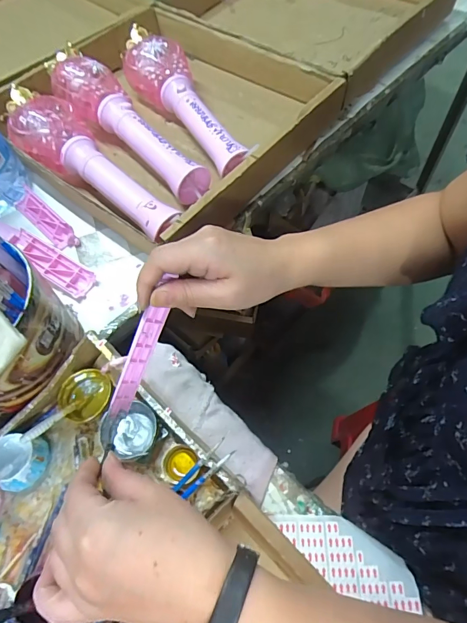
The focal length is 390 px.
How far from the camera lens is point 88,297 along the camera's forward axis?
1.445ft

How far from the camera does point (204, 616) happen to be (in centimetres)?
19.7

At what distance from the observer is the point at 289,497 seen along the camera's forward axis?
0.336 meters

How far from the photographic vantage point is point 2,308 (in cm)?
28.2

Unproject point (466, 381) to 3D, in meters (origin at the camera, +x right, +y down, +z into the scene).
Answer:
(0.159, 0.048, 0.269)

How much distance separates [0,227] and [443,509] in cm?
53.3

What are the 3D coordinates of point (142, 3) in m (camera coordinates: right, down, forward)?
(-0.159, -0.536, 0.685)

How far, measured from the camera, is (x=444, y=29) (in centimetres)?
67.4

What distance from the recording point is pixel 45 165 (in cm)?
50.2

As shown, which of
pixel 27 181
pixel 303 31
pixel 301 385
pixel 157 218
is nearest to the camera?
pixel 157 218

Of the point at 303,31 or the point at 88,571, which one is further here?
the point at 303,31

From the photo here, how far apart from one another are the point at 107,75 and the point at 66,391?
0.434 meters

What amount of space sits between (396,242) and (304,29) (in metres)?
0.534

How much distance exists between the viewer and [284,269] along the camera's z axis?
1.002ft

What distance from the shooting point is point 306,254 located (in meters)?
0.319

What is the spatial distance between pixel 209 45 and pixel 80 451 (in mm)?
616

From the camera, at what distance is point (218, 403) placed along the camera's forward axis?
14.79 inches

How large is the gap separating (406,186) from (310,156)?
0.952 metres

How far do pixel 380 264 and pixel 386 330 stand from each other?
848 mm

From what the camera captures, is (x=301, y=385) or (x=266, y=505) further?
(x=301, y=385)

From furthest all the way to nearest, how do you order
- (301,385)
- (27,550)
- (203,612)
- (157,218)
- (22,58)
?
(301,385), (22,58), (157,218), (27,550), (203,612)

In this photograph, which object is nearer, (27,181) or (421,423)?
(421,423)

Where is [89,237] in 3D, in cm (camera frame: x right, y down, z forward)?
(-17.6, -9.0, 48.1)
